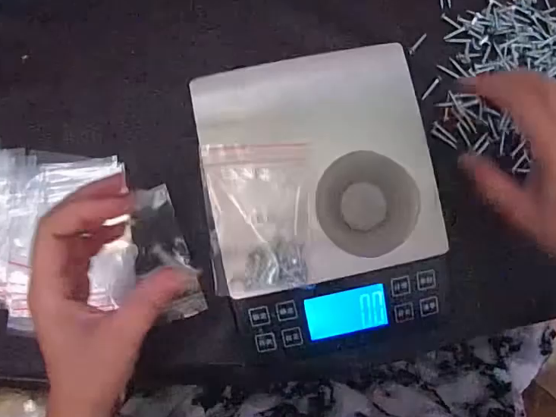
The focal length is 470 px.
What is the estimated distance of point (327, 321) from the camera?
0.339 metres

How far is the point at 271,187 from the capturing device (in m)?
0.309

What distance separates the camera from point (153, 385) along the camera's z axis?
1.362 feet

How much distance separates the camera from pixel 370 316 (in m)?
0.337

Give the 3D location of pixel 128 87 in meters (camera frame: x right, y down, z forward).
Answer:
(-0.123, -0.099, 0.359)

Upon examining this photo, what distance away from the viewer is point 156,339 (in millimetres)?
415

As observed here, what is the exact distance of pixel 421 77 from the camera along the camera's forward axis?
35.5 centimetres

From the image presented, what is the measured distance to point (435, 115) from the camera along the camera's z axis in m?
0.354

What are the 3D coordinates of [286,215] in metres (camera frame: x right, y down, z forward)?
(0.006, 0.005, 0.312)

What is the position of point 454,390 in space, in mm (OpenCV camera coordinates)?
(164, 170, 390)

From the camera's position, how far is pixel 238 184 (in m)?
0.305

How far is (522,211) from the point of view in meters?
0.255
